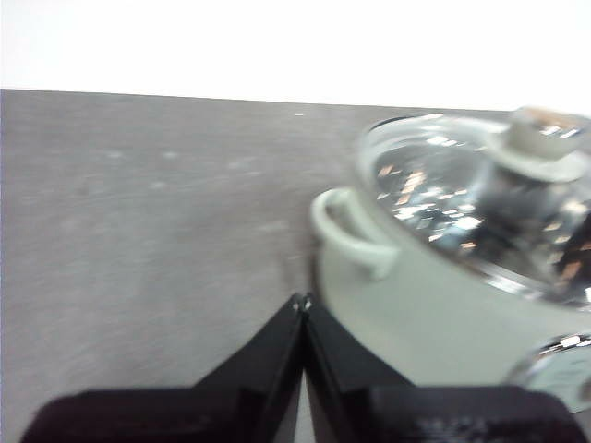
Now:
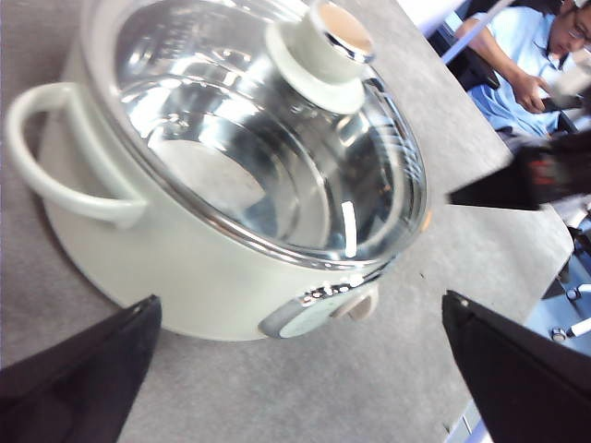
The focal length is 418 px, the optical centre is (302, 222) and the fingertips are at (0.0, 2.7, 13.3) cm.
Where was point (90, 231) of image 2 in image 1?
[353, 286]
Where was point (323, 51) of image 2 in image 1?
[535, 137]
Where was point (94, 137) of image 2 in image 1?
[365, 215]
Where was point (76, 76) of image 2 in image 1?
[350, 183]
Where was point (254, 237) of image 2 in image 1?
[497, 276]
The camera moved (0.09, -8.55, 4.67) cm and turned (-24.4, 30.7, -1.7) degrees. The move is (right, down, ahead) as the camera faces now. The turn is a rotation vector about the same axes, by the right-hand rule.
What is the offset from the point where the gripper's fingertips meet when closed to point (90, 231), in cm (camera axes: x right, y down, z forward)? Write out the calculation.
Same point in image 1: (353, 286)
Lens distortion: small
Without the rotation = (353, 286) rotated by (24.4, -30.7, 1.7) degrees = (113, 95)
Parallax in y = 95 − 231 = -136 px
Pixels from centre = 95 − 222 = -127 px
Depth = (focal length × move down − pixels from centre × move ahead) ÷ parallax = (418 × (-8.55) − (-127) × 4.67) ÷ (-136) = (-3573.9 − (-593.09)) ÷ (-136) = -2980.81 ÷ (-136) = 21.9 cm
Right of the camera = (x − centre x) × depth ÷ focal length = (90 − 302) × 21.9 ÷ 418 = -11.1 cm
Down from the camera = (y − centre y) × depth ÷ focal length = (231 − 222) × 21.9 ÷ 418 = 0.5 cm
From the fingertips = (right, down, depth) − fingertips = (-11.1, 0.5, 21.9) − (0.0, 2.7, 13.3) = (-11.1, -2.2, 8.6) cm
Would the fingertips close on that exact spot? no
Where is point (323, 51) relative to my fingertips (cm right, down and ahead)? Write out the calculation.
Same point in image 1: (535, 137)
Lens distortion: small
Without the rotation = (535, 137) rotated by (24.4, -30.7, 1.7) degrees = (310, -49)
Parallax in y = -49 − 51 = -100 px
Pixels from centre = -49 − 222 = -271 px
Depth = (focal length × move down − pixels from centre × move ahead) ÷ parallax = (418 × (-8.55) − (-271) × 4.67) ÷ (-100) = (-3573.9 − (-1265.57)) ÷ (-100) = -2308.33 ÷ (-100) = 23.1 cm
Right of the camera = (x − centre x) × depth ÷ focal length = (323 − 302) × 23.1 ÷ 418 = 1.2 cm
Down from the camera = (y − centre y) × depth ÷ focal length = (51 − 222) × 23.1 ÷ 418 = -9.5 cm
From the fingertips = (right, down, depth) − fingertips = (1.2, -9.5, 23.1) − (0.0, 2.7, 13.3) = (1.2, -12.2, 9.8) cm
Would the fingertips close on that exact spot? no
